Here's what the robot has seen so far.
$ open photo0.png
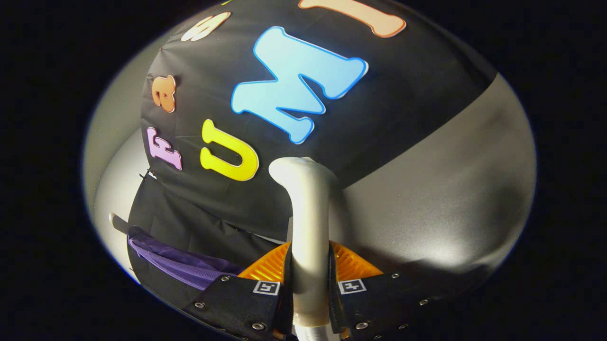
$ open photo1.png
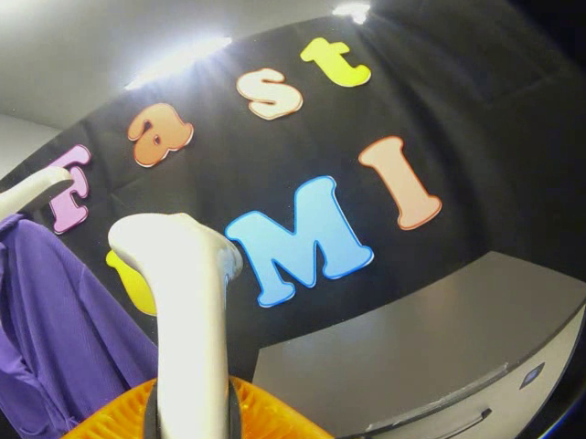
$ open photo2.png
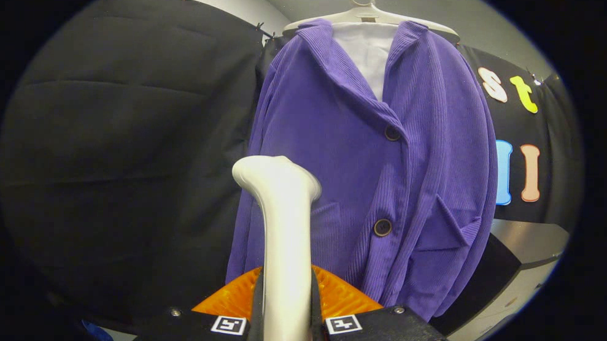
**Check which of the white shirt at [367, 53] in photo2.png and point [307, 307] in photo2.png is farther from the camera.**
The white shirt at [367, 53] in photo2.png

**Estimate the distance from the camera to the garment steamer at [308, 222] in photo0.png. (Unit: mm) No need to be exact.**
Approx. 124 millimetres

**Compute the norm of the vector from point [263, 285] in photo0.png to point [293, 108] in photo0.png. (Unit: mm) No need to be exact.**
Approx. 450 millimetres

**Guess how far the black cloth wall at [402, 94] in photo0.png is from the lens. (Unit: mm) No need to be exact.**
Approx. 288 millimetres

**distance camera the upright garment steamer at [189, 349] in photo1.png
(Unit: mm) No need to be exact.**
Approx. 108 millimetres

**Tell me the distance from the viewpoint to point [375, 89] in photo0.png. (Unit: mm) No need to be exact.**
Approx. 302 millimetres

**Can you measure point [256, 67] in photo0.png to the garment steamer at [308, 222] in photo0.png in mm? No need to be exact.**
Approx. 449 millimetres

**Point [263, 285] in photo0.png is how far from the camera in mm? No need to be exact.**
Approx. 63 millimetres

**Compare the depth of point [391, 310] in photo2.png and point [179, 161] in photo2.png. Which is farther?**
Point [179, 161] in photo2.png

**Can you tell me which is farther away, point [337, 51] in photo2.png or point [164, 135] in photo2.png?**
Point [164, 135] in photo2.png

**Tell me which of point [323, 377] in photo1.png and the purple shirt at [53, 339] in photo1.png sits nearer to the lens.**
The purple shirt at [53, 339] in photo1.png

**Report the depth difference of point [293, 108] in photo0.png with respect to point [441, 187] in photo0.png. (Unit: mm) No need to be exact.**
Approx. 302 millimetres

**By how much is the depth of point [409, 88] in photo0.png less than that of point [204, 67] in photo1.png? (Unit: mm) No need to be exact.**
675 millimetres

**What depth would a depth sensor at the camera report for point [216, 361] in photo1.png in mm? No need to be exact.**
Approx. 110 millimetres

